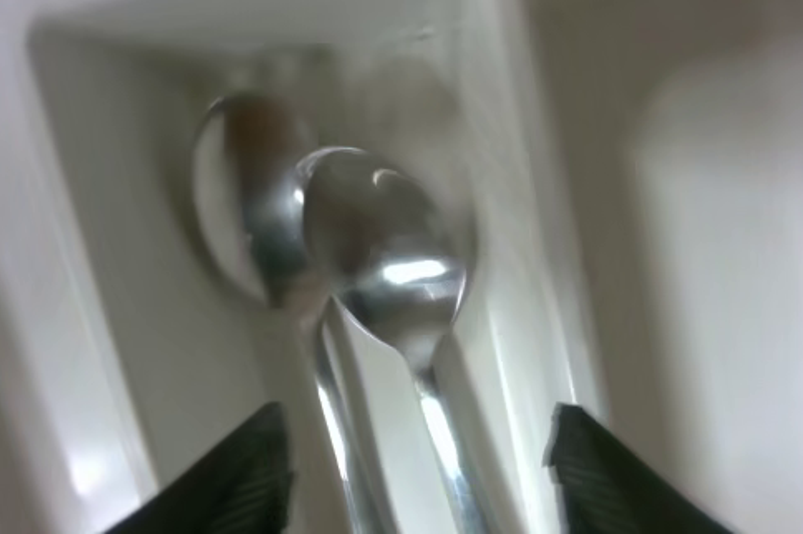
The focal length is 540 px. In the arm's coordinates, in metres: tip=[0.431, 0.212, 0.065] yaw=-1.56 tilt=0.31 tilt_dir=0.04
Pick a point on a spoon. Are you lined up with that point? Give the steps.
Spoon: pixel (387, 261)
Going straight down, the gripper lands at: (420, 329)
Error right in the image ≈ -0.010 m
Error up in the image ≈ 0.021 m
Image right, in the arm's axes = (cos(yaw), sin(yaw)) = (cos(-1.56), sin(-1.56)) = (0.011, -1.000)
Image up, in the arm's axes = (-sin(yaw), cos(yaw)) = (1.000, 0.011)
Move = error right × image right + error up × image up = -0.010 × (0.011, -1.000) + 0.021 × (1.000, 0.011) = (0.021, 0.010) m
Goal = tip + move = (0.431, 0.212) + (0.021, 0.010) = (0.452, 0.222) m
Distance to move = √(0.021² + 0.010²) = 0.023 m
Lined up (within 0.02 m)? 0.023 ≥ 0.02, so no
